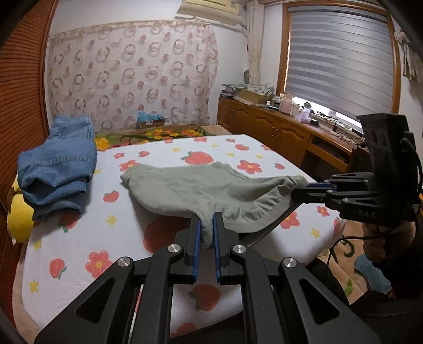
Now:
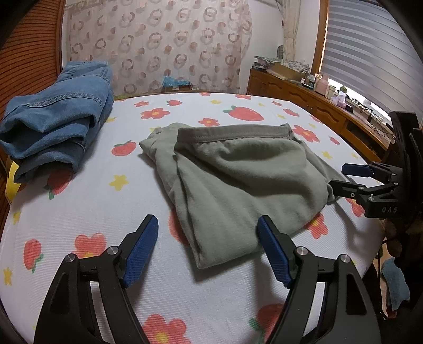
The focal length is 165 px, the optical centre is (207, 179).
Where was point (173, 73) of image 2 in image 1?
[146, 108]
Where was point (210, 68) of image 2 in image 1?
[180, 100]
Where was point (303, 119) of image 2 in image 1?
[252, 151]
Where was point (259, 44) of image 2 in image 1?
[226, 70]
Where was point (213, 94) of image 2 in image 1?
[175, 141]
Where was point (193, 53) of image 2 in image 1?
[164, 87]
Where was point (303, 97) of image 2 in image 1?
[269, 119]
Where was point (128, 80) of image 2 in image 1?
[105, 116]
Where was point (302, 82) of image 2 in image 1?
[267, 105]
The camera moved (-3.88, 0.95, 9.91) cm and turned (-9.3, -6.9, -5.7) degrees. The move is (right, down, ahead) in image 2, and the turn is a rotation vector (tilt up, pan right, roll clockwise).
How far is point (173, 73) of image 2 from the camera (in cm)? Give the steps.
Same point in image 1: (146, 108)
Lens distortion: too large to triangulate
Depth ~ 156.4 cm
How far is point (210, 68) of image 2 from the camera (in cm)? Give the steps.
Same point in image 1: (180, 100)
Lens distortion: too large to triangulate
Depth ~ 161.9 cm
